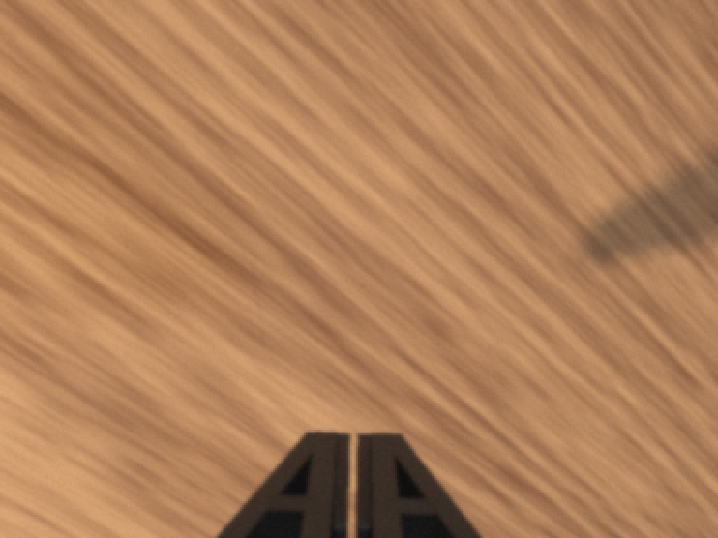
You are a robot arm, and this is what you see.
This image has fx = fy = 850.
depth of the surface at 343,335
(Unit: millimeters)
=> 183 millimetres
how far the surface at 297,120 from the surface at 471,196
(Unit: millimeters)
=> 42 millimetres
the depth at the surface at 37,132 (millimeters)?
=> 153 millimetres
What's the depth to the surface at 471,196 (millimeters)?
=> 185 millimetres
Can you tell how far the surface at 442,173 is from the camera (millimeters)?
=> 181 millimetres
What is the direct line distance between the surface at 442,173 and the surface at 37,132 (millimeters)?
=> 80 millimetres
